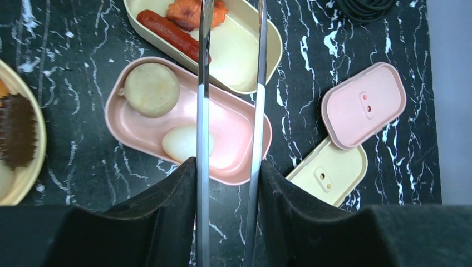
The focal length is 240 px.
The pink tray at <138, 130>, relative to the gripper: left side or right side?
left

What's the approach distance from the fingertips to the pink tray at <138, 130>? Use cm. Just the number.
10.6

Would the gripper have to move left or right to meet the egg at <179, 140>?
left

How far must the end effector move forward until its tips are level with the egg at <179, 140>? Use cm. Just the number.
8.4

